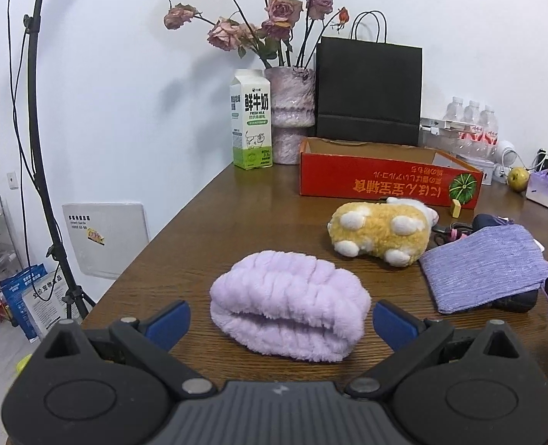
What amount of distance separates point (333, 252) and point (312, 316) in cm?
15.6

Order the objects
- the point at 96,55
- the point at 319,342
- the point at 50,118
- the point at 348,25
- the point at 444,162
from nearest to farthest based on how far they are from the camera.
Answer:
the point at 319,342
the point at 444,162
the point at 348,25
the point at 96,55
the point at 50,118

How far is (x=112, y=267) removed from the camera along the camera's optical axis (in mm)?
1019

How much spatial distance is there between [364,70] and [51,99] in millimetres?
1083

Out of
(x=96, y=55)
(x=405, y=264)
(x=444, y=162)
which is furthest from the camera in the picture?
(x=96, y=55)

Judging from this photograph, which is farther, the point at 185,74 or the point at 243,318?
the point at 185,74

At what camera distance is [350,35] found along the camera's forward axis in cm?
63.6

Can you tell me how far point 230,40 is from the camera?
1.603 feet

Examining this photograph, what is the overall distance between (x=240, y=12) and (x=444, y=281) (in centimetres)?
74.5

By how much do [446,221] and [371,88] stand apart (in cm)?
38.5

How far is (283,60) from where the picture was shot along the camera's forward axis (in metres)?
0.601

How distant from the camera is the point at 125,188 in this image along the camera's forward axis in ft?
2.919

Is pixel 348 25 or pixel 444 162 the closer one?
pixel 444 162

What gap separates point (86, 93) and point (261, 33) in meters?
0.653

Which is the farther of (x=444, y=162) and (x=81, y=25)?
(x=81, y=25)

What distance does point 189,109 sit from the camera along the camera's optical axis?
30.24 inches

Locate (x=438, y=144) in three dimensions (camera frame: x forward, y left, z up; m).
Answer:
(0.627, -0.418, 0.203)

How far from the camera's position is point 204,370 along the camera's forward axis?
161mm

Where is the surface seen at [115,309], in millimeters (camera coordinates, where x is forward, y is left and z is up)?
(211, 136, -73)

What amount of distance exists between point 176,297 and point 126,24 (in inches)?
35.83

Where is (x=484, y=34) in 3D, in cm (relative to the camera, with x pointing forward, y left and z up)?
(55.3, -63.5, 58.6)

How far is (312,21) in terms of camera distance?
513 mm

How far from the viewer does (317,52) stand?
60.6cm
